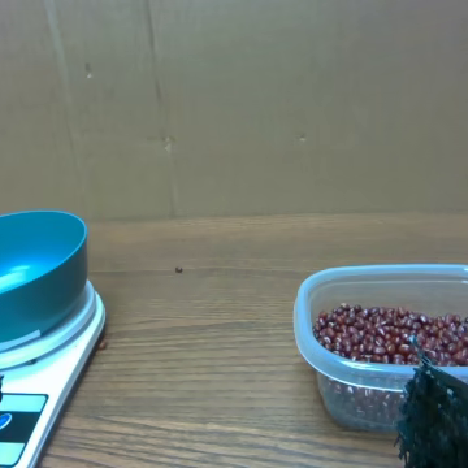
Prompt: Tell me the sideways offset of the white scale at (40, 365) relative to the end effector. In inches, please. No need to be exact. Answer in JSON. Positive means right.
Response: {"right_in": -5}

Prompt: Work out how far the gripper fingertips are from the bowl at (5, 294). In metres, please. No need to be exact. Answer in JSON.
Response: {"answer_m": 0.25}

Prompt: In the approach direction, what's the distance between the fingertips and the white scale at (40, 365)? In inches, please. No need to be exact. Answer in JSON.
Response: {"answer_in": 8}

